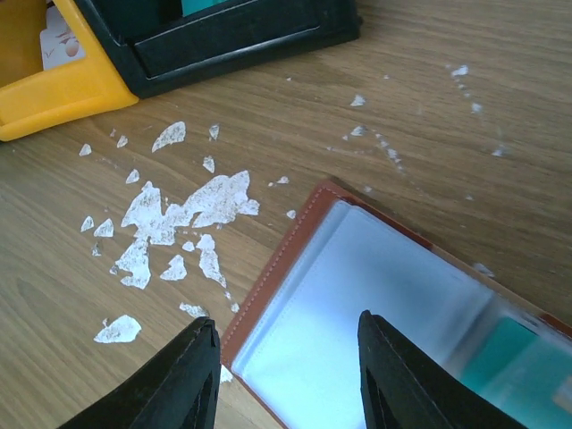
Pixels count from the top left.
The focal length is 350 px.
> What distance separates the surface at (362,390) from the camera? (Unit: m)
0.097 m or so.
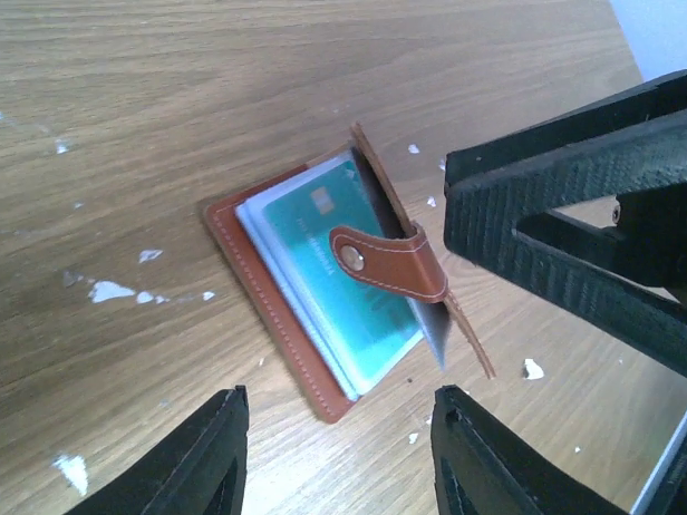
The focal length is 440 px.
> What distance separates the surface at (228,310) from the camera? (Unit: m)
0.175 m or so.
